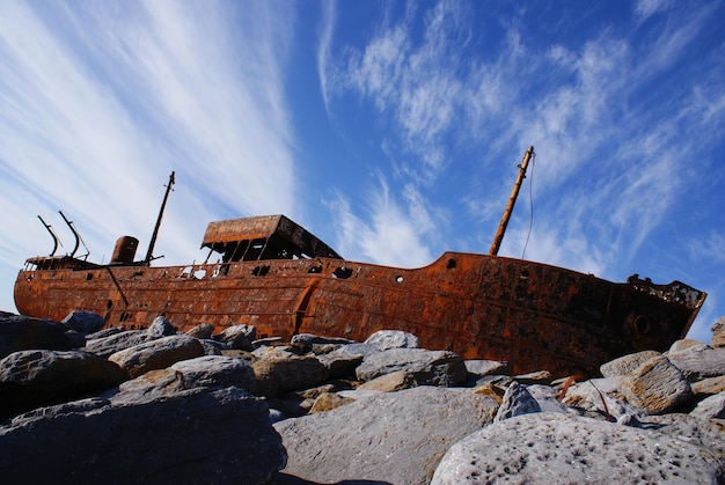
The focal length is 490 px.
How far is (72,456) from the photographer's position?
5.65 feet

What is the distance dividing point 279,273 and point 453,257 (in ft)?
13.8

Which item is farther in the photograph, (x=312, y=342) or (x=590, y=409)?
(x=312, y=342)

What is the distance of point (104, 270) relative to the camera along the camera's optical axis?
16.0 metres

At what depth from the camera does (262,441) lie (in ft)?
7.09

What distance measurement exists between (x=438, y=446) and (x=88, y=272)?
1715 centimetres

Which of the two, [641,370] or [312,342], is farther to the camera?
[312,342]

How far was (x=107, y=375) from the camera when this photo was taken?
3.60m

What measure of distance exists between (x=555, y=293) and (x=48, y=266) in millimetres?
20158

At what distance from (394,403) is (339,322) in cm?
632

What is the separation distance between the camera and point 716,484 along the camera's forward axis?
1.79 metres

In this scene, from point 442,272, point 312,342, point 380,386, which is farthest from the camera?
point 442,272

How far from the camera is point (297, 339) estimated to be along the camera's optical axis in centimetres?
726

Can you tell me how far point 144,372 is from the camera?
4230 mm

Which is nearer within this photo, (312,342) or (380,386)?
(380,386)

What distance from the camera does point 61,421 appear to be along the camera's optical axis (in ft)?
6.06

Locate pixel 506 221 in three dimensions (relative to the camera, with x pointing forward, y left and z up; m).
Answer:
(10.57, -3.09, 0.45)

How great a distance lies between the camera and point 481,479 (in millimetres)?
1919

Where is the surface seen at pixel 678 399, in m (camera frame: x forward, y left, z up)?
(3.49, -2.23, -1.11)

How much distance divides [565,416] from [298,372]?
2750 millimetres

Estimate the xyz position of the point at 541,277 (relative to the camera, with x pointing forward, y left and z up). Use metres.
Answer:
(8.09, -2.93, -0.57)

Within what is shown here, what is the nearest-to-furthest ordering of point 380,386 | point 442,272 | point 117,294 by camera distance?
point 380,386
point 442,272
point 117,294

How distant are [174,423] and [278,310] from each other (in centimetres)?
862
